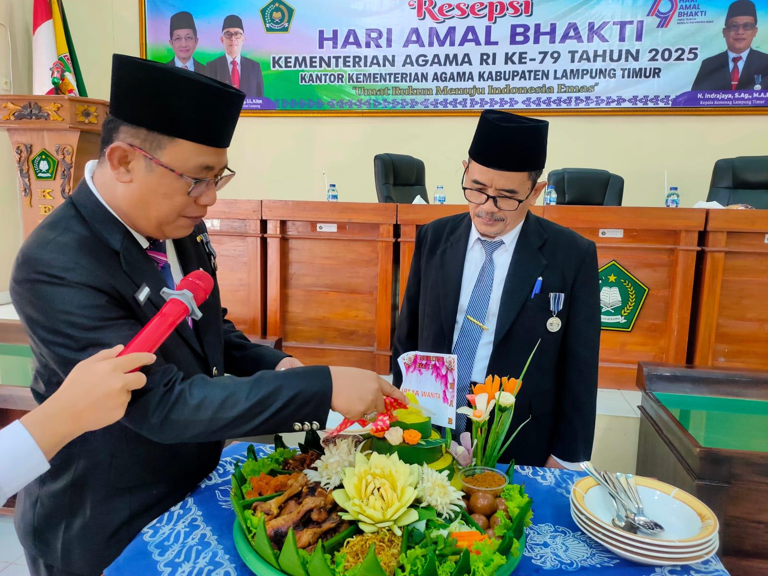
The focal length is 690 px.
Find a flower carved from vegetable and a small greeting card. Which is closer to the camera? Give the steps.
Flower carved from vegetable: at (378, 492), depth ≈ 101.1 cm
Small greeting card: at (432, 383), depth ≈ 124.2 cm
Depths: 101.1 < 124.2
Closer: flower carved from vegetable
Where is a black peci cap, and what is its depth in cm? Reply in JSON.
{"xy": [174, 102], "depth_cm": 112.4}
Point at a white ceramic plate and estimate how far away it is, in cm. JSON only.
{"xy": [635, 544], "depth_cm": 107.1}
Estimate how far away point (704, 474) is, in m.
1.579
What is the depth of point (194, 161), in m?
1.155
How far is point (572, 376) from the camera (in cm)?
172.4
